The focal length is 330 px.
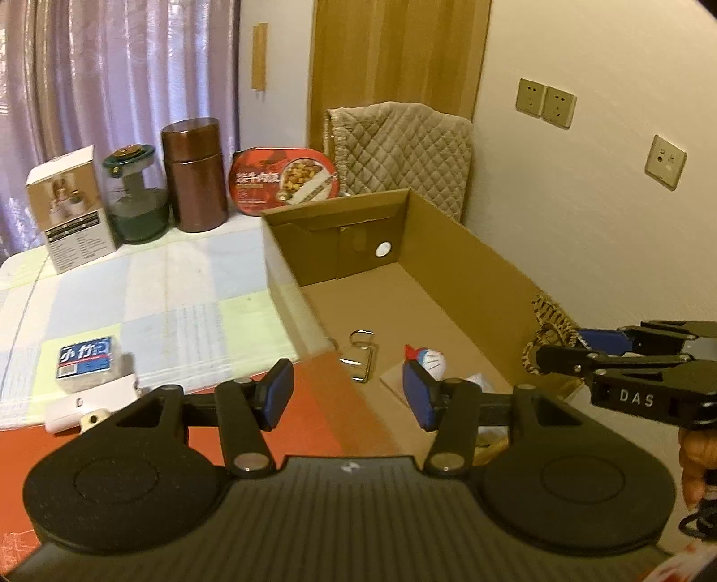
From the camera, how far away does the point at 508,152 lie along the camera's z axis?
780 millimetres

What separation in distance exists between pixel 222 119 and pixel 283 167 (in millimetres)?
936

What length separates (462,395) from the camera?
0.094 metres

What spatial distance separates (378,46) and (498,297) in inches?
23.49

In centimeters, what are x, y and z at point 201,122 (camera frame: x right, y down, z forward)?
(-25.4, -27.8, 48.4)

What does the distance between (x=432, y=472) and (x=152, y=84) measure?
4.842ft

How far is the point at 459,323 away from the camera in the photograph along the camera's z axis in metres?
0.425

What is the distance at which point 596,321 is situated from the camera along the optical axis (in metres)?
0.664

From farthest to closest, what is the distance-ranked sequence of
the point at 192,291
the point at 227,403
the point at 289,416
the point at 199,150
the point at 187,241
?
1. the point at 187,241
2. the point at 199,150
3. the point at 192,291
4. the point at 289,416
5. the point at 227,403

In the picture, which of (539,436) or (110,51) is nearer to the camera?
(539,436)

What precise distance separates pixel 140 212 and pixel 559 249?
920 millimetres

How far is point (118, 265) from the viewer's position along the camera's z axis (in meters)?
0.469

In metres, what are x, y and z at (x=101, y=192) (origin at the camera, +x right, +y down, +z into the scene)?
(-0.415, -0.154, 0.428)

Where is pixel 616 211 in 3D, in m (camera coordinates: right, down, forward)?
(0.587, -0.162, 0.556)

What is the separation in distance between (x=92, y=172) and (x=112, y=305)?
22.1cm

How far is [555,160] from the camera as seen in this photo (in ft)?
2.178

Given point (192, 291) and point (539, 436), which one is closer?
point (539, 436)

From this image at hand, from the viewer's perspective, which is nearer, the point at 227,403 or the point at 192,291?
the point at 227,403

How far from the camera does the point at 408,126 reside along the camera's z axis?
2.314ft

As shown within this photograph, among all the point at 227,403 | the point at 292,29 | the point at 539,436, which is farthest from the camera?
the point at 292,29

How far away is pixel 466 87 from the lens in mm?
765

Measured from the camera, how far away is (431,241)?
439mm

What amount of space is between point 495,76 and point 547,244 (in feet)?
1.567
